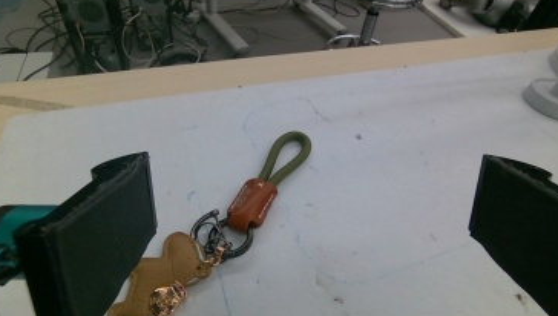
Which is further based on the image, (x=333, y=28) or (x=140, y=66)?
(x=333, y=28)

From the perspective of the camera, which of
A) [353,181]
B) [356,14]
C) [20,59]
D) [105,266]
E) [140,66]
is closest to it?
[105,266]

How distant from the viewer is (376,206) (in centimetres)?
23.9

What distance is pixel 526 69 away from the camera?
16.24 inches

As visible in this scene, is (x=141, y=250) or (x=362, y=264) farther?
(x=362, y=264)

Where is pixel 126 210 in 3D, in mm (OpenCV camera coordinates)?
(-35, 12, 76)

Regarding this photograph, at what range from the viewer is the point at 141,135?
261mm

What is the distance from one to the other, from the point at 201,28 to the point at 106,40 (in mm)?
554

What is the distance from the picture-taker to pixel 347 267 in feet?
0.67

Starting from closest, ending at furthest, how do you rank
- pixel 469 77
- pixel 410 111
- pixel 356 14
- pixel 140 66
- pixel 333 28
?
pixel 410 111
pixel 469 77
pixel 140 66
pixel 333 28
pixel 356 14

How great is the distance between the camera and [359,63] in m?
0.41

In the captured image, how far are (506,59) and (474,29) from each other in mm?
1908

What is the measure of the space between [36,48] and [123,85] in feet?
4.89

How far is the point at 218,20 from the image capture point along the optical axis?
161.8 centimetres

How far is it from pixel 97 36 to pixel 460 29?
1.95 meters

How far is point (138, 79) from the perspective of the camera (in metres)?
0.34

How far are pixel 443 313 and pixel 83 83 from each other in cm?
35.6

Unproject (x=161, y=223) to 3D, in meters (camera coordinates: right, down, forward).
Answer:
(-0.074, 0.041, 0.211)

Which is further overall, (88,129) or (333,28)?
(333,28)

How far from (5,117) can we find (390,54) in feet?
1.41

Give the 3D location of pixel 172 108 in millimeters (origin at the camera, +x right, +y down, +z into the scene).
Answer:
(-93, -43, 287)

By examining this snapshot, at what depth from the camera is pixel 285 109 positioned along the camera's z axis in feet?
0.99

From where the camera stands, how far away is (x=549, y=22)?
118.1 centimetres
